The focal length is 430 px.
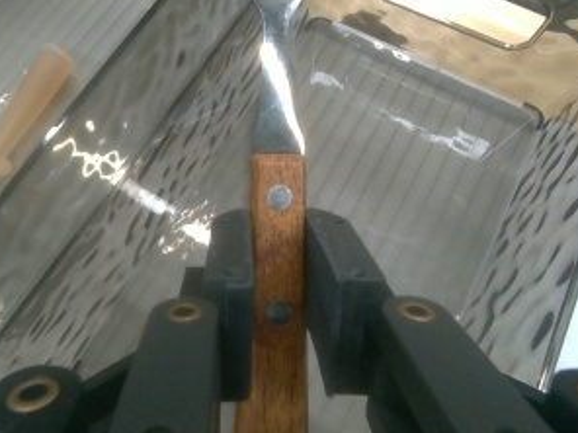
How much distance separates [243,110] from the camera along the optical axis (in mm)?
238

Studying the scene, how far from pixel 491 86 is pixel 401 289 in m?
0.134

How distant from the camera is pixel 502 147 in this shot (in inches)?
9.92

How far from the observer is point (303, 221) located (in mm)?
87

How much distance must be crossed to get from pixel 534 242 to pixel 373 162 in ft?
0.280

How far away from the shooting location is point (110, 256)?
6.69 inches

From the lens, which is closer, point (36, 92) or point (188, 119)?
point (188, 119)

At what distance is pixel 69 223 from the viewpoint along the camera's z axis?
18.7cm

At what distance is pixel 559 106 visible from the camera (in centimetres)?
24.7

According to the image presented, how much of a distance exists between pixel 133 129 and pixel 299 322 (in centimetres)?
15.3

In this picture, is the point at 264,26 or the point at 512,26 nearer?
the point at 264,26

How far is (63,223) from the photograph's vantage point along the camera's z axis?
182mm

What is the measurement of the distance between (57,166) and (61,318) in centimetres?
6.0

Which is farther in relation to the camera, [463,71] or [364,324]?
[463,71]

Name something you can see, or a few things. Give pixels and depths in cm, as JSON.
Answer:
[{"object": "fork", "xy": [276, 223], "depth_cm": 8.6}]

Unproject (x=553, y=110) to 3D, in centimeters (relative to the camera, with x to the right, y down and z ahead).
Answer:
(14.5, -5.9, 25.1)

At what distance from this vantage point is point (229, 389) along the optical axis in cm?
7.1

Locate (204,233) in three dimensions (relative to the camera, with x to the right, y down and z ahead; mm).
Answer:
(-45, 9, 218)
